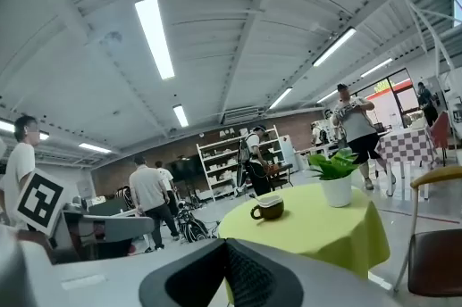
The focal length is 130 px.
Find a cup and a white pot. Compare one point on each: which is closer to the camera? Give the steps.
Cup: pixel (271, 207), depth ≈ 43.3 cm
White pot: pixel (336, 189), depth ≈ 33.3 cm
Depths: 33.3 < 43.3
Answer: white pot
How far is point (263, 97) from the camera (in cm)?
395.0
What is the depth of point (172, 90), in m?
2.438
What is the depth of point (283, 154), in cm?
444.1
